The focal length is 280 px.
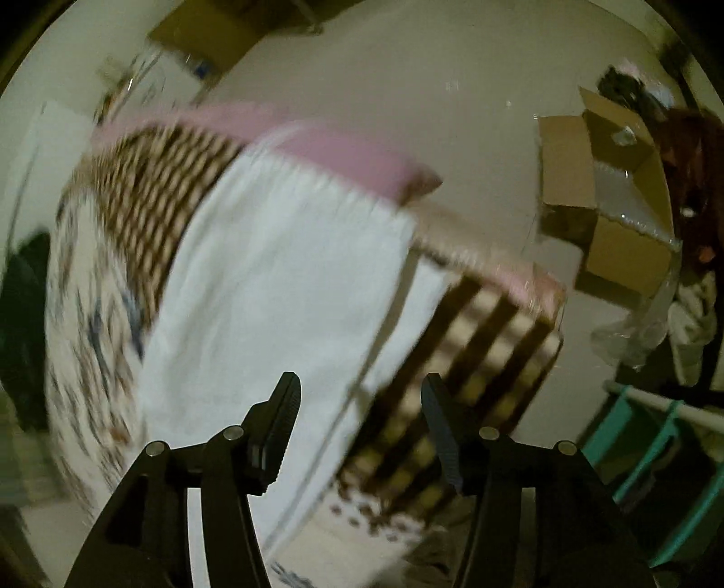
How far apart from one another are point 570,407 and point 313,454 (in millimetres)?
608

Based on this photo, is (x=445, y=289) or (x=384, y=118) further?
(x=384, y=118)

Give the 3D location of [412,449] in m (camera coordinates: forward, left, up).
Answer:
(0.205, -0.038, -0.110)

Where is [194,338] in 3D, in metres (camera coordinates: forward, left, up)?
(0.228, 0.161, -0.023)

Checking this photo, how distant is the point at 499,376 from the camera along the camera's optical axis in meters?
0.19

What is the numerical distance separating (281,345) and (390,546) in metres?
0.23

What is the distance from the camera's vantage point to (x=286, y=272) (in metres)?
0.22

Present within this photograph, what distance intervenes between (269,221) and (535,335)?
236 mm

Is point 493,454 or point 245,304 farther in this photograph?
point 245,304

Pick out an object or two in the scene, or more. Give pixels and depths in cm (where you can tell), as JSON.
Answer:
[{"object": "brown cardboard box", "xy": [602, 203]}, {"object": "brown-and-cream checked blanket", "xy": [150, 190], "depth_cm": 28.1}]

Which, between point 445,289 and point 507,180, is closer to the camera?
point 445,289

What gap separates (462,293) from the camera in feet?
0.66

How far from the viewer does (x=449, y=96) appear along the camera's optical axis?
718 mm

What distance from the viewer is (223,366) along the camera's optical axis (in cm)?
22.3

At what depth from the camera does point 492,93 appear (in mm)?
674

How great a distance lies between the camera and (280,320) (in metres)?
0.21

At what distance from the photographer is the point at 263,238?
0.725ft

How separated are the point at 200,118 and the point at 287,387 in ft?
1.38
